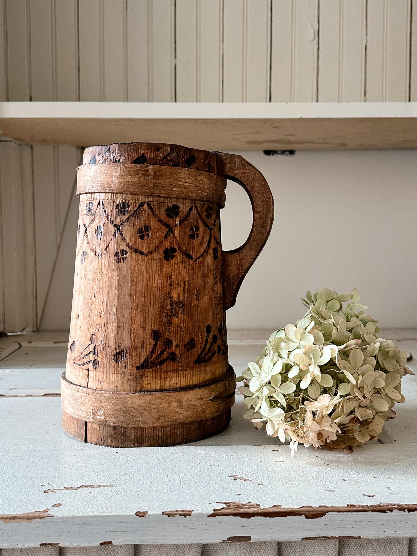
### Say how far the wood tankard handle at pixel (259,224) is from point (128,255). Measure in inches. Answer in a sentence.
The estimated distance from point (128,255) to the wood tankard handle at pixel (259,224) is 5.0 inches.

### So is the wood tankard handle further from the camera than 60 inches, would you say? (yes/no)
No

### What distance is the carved wooden mug from the camera at? Measure in inches. Answer in a sentence.
From where the picture was taken, the carved wooden mug is about 21.4 inches away.

### Please determine how far apart the carved wooden mug at pixel (155,294) and the lower wooden hoop at pixel (148,403) are. Measure in inches. Answer in a sentence.
The estimated distance from the lower wooden hoop at pixel (148,403) to the carved wooden mug at pixel (155,294) is 3.4 inches.

### Find the distance between the lower wooden hoop at pixel (148,403) and the camera. Measure in inches. Answer in a sentence.
The distance from the camera to the lower wooden hoop at pixel (148,403) is 21.2 inches.

